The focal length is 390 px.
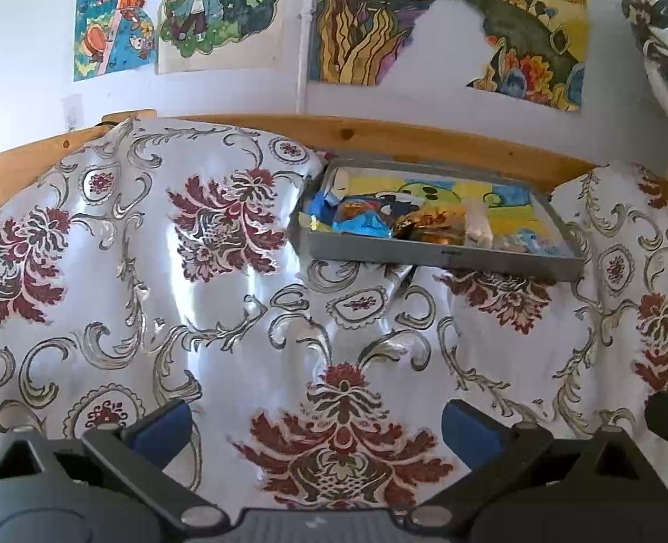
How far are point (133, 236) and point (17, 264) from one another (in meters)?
0.14

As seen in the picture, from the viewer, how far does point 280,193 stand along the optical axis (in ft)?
1.67

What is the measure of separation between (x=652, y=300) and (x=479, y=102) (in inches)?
18.63

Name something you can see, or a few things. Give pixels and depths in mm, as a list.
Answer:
- wooden rail (393, 137): 639 mm
- orange-brown packet (436, 221): 464 mm
- shallow grey tray (441, 257): 450 mm
- pale roll (478, 224): 451 mm

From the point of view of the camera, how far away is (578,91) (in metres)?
0.60

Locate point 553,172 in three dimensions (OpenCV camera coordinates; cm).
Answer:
(39.6, -18.7, 61.3)

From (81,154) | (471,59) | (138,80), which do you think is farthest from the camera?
(138,80)

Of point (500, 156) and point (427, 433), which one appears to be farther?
point (500, 156)

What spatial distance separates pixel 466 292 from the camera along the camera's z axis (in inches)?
16.84

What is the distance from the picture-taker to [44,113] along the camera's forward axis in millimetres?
732

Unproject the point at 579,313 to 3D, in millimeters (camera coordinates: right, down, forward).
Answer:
(286, 42, 389)

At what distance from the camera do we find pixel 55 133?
754 millimetres

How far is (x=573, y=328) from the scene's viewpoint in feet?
1.24

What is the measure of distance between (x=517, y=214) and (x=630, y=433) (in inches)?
16.46

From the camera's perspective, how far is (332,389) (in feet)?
1.12

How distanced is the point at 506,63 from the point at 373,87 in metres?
0.26

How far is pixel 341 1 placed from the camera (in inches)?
23.58
